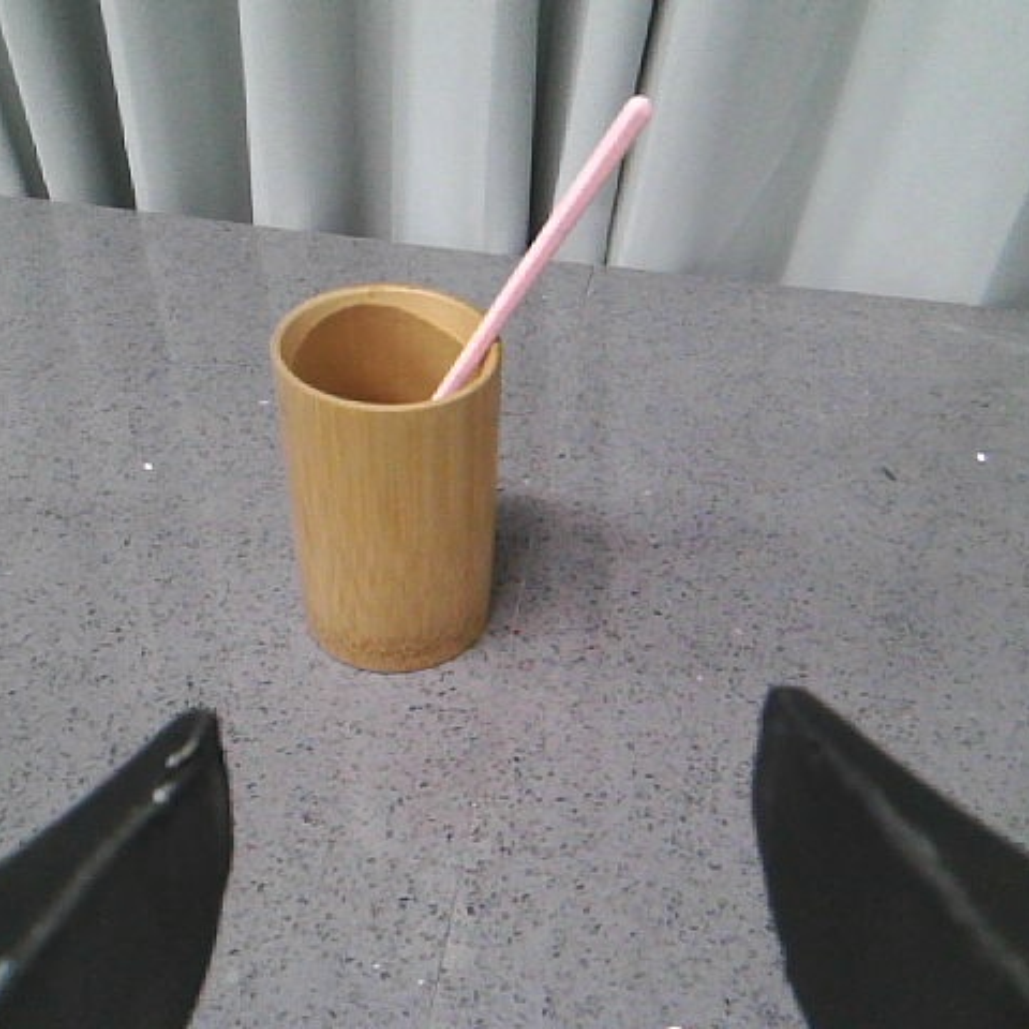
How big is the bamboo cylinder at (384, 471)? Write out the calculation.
Real size ≈ 14.7 cm
Opposite edges: (384, 286), (384, 669)
Size in the image = 669 - 286 = 383 px
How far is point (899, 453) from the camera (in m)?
0.543
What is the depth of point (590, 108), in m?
0.632
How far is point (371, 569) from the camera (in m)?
0.376
